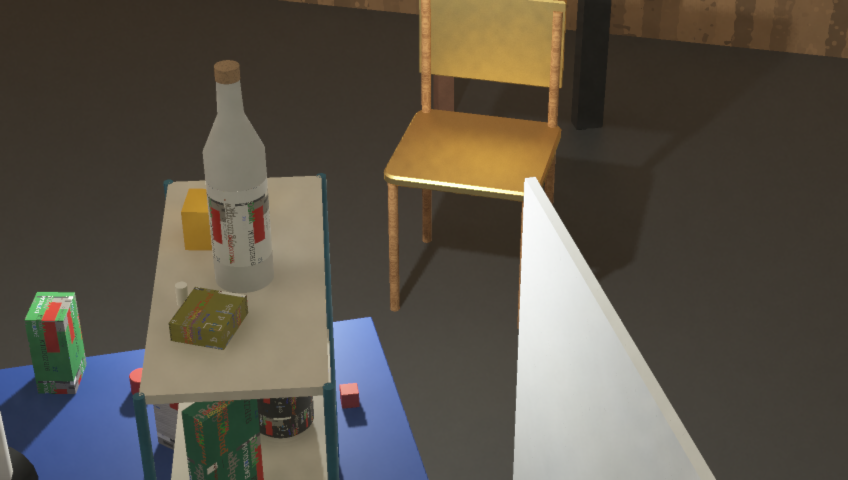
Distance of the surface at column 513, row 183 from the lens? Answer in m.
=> About 3.94 m.
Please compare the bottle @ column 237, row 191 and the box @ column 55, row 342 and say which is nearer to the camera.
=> The bottle, by the look of it.
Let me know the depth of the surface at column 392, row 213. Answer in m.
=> It's 4.05 m away.
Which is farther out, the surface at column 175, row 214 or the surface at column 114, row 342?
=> I'd go with the surface at column 114, row 342.
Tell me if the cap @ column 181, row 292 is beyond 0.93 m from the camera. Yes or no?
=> Yes.
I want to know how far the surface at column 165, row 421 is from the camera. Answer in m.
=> The surface at column 165, row 421 sits about 2.39 m away.
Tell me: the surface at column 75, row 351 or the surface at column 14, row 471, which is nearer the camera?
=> Pretty sure it's the surface at column 14, row 471.
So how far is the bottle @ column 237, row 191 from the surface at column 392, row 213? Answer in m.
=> Estimated: 2.30 m.
